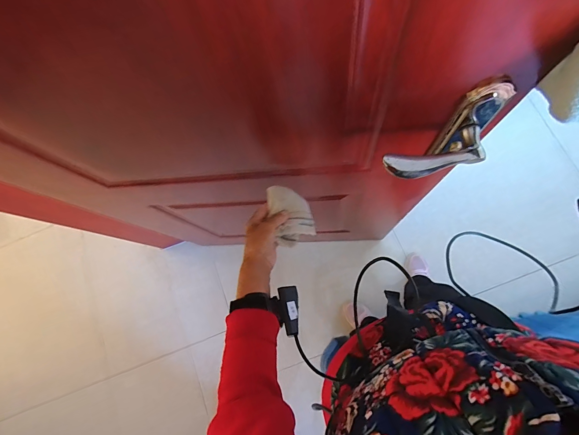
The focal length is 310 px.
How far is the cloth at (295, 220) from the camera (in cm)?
55.8
